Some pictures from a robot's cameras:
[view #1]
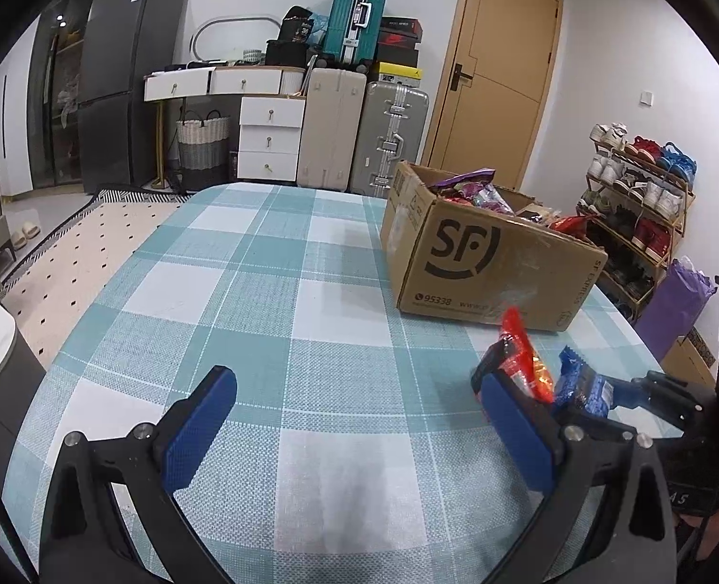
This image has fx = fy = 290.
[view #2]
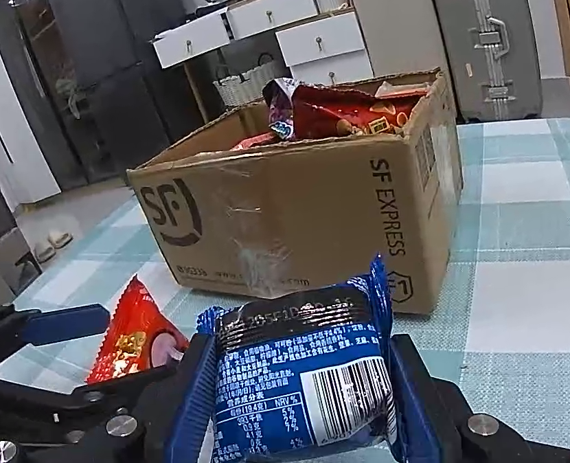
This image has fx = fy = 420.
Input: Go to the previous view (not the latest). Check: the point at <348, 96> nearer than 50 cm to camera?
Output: No.
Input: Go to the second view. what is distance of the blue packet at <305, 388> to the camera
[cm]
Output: I'd estimate 9.3 cm.
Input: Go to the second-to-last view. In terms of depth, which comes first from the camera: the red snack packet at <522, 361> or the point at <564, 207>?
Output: Looks like the red snack packet at <522, 361>.
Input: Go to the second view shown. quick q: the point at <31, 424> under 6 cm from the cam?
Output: No.
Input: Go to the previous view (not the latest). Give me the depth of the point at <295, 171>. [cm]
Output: It's about 157.4 cm away.
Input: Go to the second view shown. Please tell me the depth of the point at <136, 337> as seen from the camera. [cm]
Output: I'd say 19.5 cm.
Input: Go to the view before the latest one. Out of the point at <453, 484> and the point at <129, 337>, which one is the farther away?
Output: The point at <129, 337>, it's more distant.
